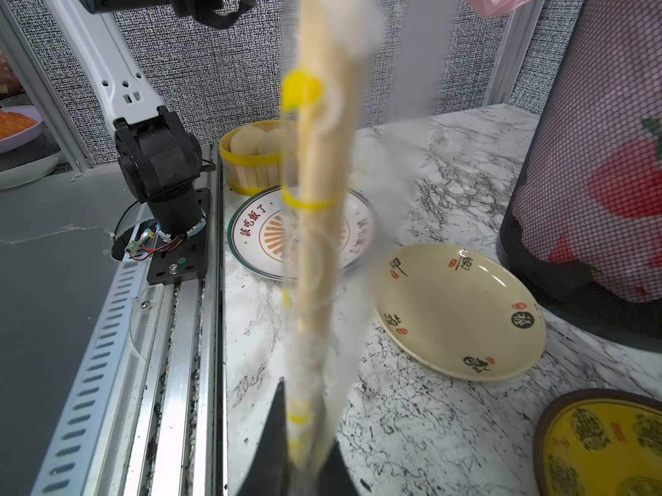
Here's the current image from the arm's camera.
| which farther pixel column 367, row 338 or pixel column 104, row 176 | pixel column 104, row 176 |
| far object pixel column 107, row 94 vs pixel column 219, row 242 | pixel column 219, row 242 |
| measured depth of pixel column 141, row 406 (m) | 0.231 |
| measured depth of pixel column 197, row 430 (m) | 0.221 |
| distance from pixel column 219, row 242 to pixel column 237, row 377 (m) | 0.205 |
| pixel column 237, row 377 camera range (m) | 0.251 |
